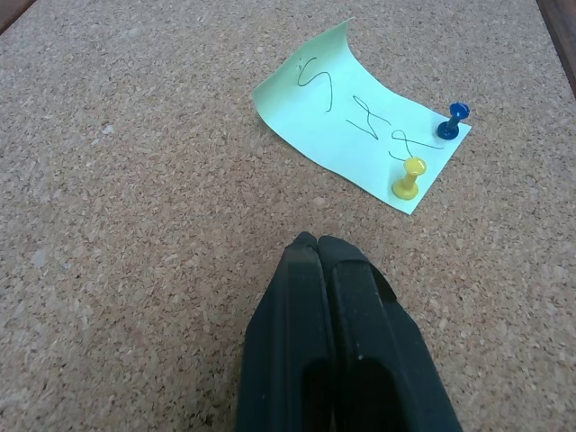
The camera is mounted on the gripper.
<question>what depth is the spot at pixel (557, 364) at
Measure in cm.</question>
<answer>9.0cm from the camera.</answer>
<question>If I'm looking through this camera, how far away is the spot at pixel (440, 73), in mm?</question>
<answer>Depth: 152mm.</answer>
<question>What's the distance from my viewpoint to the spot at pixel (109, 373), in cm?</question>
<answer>That's 9.0cm.</answer>
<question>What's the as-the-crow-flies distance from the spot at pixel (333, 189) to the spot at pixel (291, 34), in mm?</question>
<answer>roughly 92mm</answer>
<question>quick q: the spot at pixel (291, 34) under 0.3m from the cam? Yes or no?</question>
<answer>yes</answer>
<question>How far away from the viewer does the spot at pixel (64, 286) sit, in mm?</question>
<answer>The spot at pixel (64, 286) sits about 102mm away.</answer>
